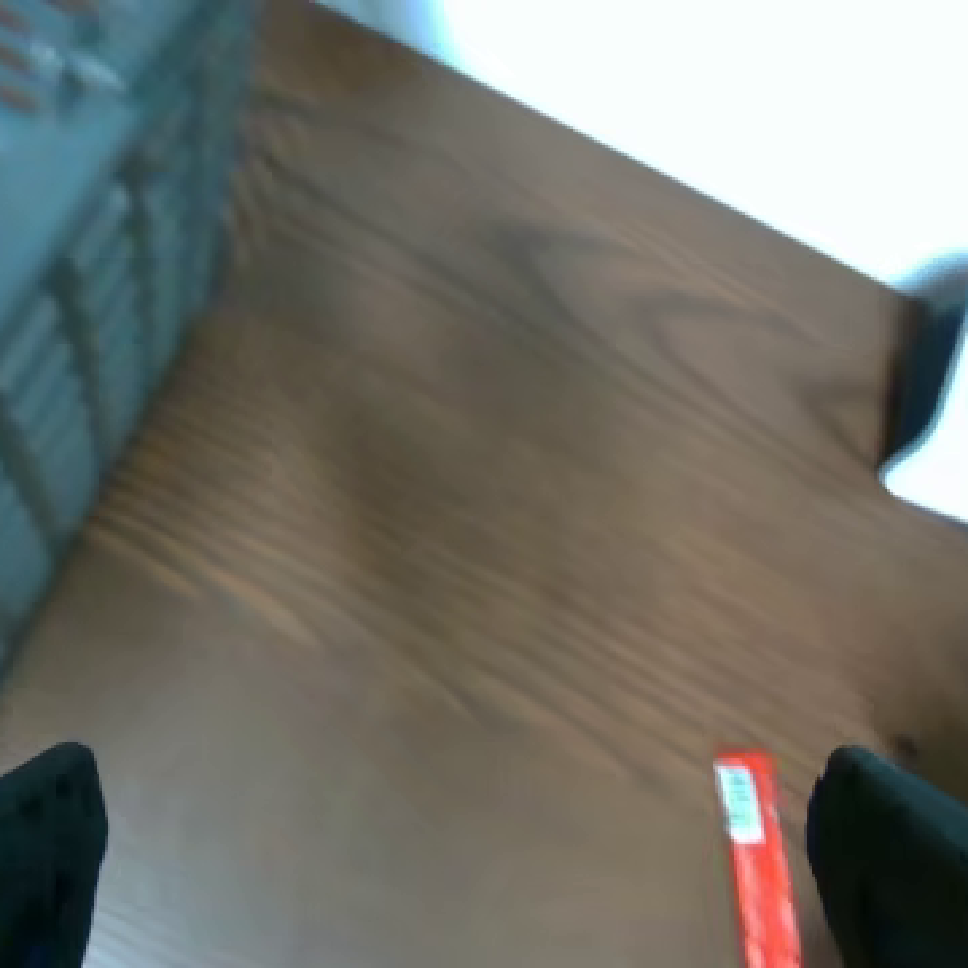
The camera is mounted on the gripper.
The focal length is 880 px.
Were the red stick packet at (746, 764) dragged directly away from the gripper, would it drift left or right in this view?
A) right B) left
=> A)
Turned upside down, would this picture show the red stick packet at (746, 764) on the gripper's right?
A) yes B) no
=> B)
